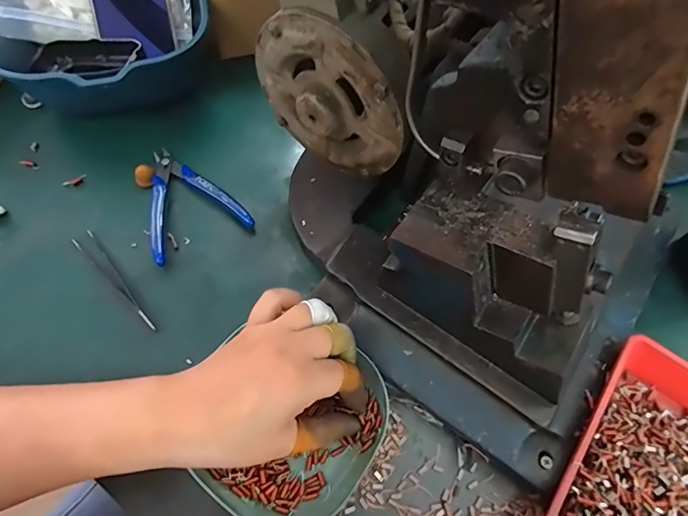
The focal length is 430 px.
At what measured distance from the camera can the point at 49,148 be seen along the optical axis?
1.388 ft

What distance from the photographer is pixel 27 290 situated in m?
0.355

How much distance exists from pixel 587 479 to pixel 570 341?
9.7cm

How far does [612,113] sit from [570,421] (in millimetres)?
239

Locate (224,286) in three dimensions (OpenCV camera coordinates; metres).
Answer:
(-0.103, 0.025, 0.372)

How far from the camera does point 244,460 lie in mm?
258

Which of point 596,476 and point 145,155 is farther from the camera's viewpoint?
point 145,155

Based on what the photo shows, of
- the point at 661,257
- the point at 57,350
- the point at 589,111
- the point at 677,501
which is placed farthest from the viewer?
the point at 661,257

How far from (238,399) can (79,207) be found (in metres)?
0.266

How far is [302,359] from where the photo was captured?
26.7cm

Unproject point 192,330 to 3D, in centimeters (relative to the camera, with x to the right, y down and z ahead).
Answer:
(-12.6, 6.0, 35.8)

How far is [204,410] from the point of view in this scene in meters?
0.254

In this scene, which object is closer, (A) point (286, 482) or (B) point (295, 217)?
(A) point (286, 482)

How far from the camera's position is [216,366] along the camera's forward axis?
0.274 m

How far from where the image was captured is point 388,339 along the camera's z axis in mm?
333

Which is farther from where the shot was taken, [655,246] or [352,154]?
[655,246]

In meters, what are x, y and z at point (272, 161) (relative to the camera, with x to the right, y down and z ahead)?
(-0.072, -0.098, 0.436)

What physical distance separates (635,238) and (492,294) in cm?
17.4

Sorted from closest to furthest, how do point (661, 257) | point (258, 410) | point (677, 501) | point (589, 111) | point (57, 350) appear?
point (589, 111) < point (258, 410) < point (677, 501) < point (57, 350) < point (661, 257)

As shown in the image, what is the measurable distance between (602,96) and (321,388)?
0.678 ft

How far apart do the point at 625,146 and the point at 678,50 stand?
3.8 centimetres

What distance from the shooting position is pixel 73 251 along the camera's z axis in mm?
373

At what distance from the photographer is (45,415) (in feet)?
0.823
